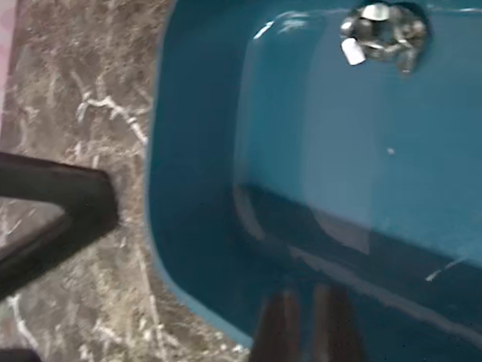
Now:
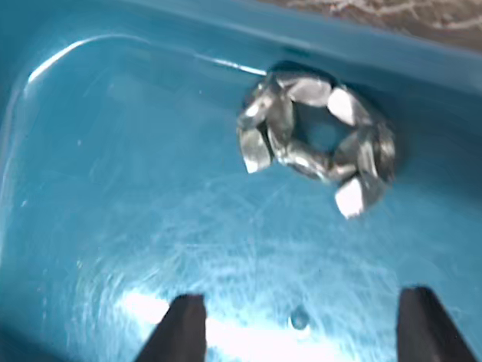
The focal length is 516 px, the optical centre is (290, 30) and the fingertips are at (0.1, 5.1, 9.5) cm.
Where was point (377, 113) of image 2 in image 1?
[412, 13]
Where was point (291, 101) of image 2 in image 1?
[367, 19]
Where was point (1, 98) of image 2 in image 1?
[239, 57]
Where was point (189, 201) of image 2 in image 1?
[328, 90]
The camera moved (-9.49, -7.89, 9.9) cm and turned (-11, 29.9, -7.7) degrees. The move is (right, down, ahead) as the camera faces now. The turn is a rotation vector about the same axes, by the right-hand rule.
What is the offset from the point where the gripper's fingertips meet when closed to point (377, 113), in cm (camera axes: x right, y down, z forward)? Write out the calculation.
In image 1: (412, 13)
Lens distortion: small
Without the rotation = (412, 13) rotated by (11, -29.9, 7.7) degrees = (144, -93)
Disparity in x = 144 − 377 = -233 px
Pixels from centre = 144 − 290 = -146 px
Depth = (focal length × move right − pixels from centre × move ahead) / disparity = (516 × (-9.49) − (-146) × 9.9) / (-233) = (-4896.84 − (-1445.4)) / (-233) = -3451.44 / (-233) = 14.8 cm
Right of the camera ≈ 2.5 cm
Down from the camera ≈ 2.2 cm
Offset = (right, down, depth) − fingertips = (2.5, 2.2, 14.8) − (0.1, 5.1, 9.5) = (2.4, -2.9, 5.3) cm
Between the fingers? no
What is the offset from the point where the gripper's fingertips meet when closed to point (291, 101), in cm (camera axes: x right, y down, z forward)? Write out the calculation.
In image 1: (367, 19)
Lens distortion: small
Without the rotation = (367, 19) rotated by (11, -29.9, 7.7) degrees = (94, -96)
Disparity in x = 94 − 291 = -197 px
Pixels from centre = 94 − 290 = -196 px
Depth = (focal length × move right − pixels from centre × move ahead) / disparity = (516 × (-9.49) − (-196) × 9.9) / (-197) = (-4896.84 − (-1940.4)) / (-197) = -2956.44 / (-197) = 15.0 cm
Right of the camera ≈ 0.0 cm
Down from the camera ≈ 1.9 cm
Offset = (right, down, depth) − fingertips = (0.0, 1.9, 15.0) − (0.1, 5.1, 9.5) = (-0.1, -3.2, 5.5) cm
Between the fingers? no
